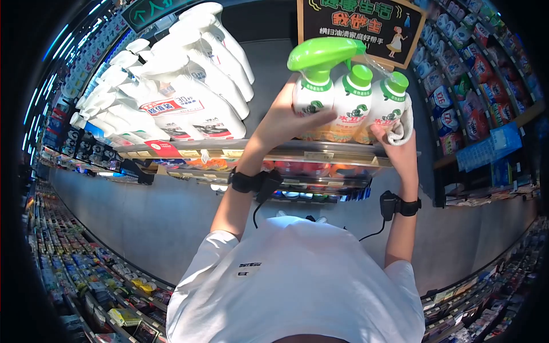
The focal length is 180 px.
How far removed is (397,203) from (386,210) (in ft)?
0.096

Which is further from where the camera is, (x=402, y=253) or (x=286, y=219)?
(x=286, y=219)

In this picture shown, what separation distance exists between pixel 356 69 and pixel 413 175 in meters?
0.231

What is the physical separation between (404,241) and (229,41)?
0.585 m

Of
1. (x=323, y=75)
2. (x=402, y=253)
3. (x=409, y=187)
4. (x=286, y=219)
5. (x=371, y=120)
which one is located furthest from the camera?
(x=286, y=219)

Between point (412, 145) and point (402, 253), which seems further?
point (402, 253)

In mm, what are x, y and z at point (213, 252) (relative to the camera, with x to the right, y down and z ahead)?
(-134, 140, 279)

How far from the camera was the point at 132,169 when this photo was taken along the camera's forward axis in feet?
4.424

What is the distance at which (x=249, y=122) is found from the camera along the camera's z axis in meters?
0.396

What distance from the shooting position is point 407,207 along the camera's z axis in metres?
0.306

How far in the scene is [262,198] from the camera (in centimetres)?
34.7

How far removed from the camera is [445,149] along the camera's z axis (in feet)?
4.108

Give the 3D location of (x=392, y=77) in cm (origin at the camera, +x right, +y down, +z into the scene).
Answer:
(14.1, -13.1, 17.7)

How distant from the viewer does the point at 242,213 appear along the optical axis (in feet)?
1.136

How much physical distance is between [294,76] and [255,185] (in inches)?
8.02

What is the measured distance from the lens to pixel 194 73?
22.7 cm

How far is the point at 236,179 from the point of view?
30.6 centimetres

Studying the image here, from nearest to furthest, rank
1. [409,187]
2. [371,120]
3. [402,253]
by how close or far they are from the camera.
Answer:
[371,120], [409,187], [402,253]

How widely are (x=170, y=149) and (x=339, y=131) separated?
42.3 cm

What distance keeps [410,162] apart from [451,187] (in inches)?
66.69

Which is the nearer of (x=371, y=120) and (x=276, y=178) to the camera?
(x=371, y=120)

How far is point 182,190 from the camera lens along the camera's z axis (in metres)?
1.682

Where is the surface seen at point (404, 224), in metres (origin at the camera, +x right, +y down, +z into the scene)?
(0.272, 0.114, 0.331)
